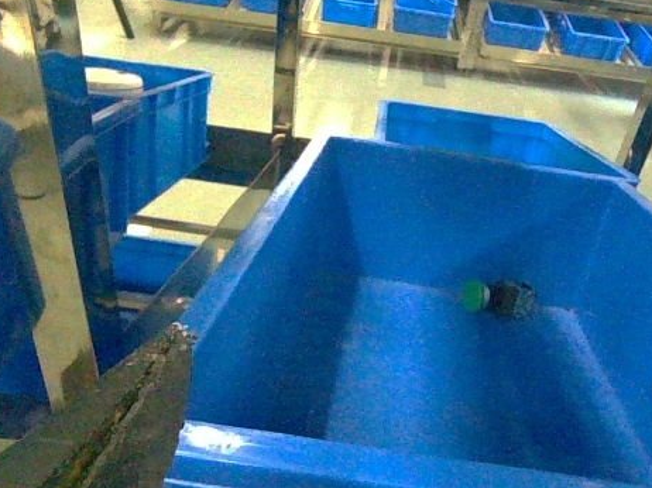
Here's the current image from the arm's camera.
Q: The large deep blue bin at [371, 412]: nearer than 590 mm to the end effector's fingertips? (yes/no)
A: yes
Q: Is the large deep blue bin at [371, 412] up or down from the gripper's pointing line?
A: down
